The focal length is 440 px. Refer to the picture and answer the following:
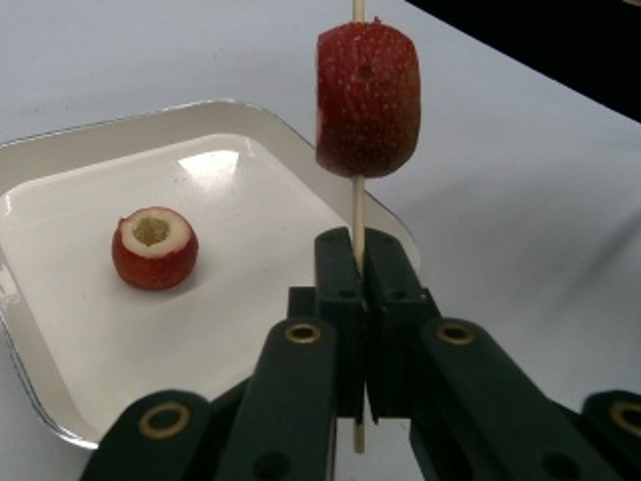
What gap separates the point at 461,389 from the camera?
0.058 meters

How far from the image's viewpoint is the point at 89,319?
0.497 feet

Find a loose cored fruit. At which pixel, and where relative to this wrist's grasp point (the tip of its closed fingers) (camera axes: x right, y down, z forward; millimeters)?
[155,247], offset (-66, -5, 41)

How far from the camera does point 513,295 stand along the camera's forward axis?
0.206 m

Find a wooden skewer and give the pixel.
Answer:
(359, 227)

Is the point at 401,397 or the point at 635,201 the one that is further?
the point at 635,201

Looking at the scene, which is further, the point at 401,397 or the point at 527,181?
the point at 527,181

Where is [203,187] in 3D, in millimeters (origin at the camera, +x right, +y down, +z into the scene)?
(-57, -26, 212)

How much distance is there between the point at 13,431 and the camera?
12.4 cm

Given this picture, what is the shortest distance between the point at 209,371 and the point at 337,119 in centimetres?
10.1

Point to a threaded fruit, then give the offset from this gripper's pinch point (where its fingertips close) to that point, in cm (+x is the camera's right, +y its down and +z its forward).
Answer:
(367,99), offset (0.3, -3.5, -2.9)

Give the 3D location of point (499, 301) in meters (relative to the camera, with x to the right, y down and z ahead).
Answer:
(0.083, 0.028, 0.202)

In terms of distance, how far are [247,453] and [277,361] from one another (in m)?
0.017

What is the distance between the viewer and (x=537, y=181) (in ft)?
0.932

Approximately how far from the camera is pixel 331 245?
0.096 metres

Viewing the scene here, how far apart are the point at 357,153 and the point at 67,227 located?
144 mm

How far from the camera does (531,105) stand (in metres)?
0.369

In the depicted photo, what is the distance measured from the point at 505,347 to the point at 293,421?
0.155 m

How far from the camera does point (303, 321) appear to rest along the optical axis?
0.074 meters

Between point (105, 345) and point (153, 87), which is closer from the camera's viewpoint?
point (105, 345)
